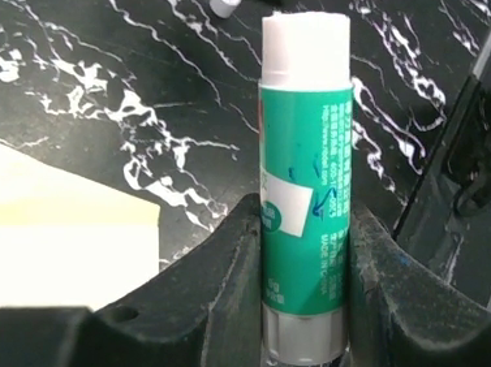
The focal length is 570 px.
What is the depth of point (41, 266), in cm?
35.0
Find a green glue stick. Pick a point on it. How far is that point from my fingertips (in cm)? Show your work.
Where the fingertips would meet: pixel (305, 206), depth ≈ 14.9 cm
Green glue stick: pixel (306, 37), depth ≈ 10.4 cm
Forward = object depth − fingertip depth = 10.4 − 14.9 = -4.5 cm
Right of the fingertips ≈ 0.1 cm
Down from the fingertips ≈ -3.7 cm
Straight-line distance = √(forward² + right² + down²) = √((-4.5)² + 0.1² + (-3.7)²) = 5.8 cm
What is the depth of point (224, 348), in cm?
7.4
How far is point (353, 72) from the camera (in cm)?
53.3
